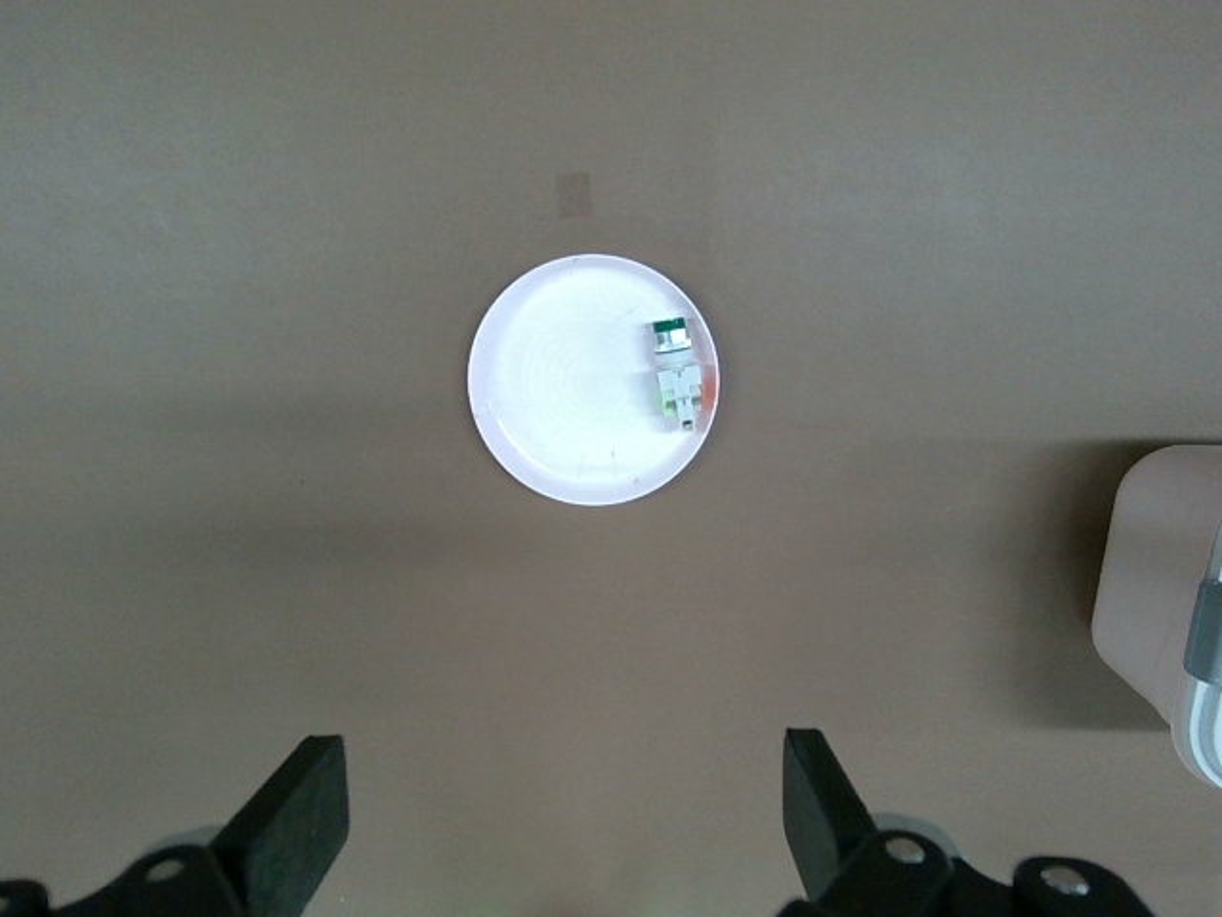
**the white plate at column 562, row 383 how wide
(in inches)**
Roughly 7.3 in

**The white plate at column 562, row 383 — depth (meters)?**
Roughly 0.558 m

